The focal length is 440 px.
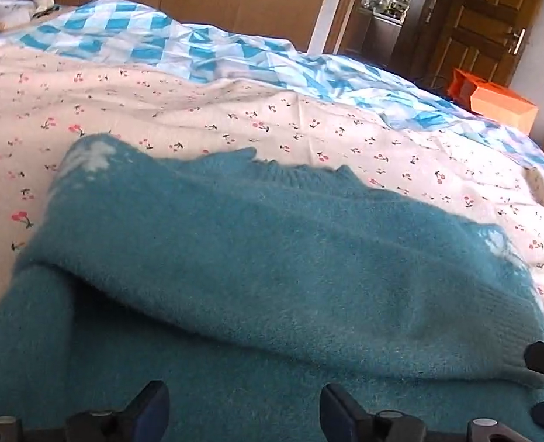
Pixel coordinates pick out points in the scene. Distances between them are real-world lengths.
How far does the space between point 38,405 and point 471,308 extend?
276 millimetres

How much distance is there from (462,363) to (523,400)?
5.8 cm

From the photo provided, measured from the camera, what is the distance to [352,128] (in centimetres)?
54.4

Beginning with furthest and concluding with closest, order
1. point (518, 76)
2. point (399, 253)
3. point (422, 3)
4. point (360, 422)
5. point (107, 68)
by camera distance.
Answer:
point (422, 3), point (518, 76), point (107, 68), point (399, 253), point (360, 422)

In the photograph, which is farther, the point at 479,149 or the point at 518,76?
the point at 518,76

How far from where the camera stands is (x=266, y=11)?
6.986 feet

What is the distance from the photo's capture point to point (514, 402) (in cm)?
23.2

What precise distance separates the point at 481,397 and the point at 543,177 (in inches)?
25.58

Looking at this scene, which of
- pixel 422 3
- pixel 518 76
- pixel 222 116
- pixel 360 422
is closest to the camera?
pixel 360 422

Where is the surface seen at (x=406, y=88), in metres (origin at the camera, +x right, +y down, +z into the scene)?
(0.420, -0.423, 1.277)

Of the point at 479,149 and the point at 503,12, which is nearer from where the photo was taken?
the point at 479,149

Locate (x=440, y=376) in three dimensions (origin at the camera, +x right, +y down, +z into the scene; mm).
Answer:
(101, 88, 231)

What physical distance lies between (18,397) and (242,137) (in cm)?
36.2

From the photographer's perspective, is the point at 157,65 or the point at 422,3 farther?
the point at 422,3

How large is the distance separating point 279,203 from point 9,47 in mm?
533

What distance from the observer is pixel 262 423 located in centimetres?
17.5

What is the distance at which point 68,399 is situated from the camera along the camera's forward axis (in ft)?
0.495

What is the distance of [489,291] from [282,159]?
0.788 feet

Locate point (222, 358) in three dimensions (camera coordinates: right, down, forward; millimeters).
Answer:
(-24, 65, 200)

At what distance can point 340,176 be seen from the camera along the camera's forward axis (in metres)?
0.420

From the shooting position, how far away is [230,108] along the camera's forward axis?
0.490 metres

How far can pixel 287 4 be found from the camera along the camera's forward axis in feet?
6.980

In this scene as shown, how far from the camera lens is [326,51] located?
2.770m
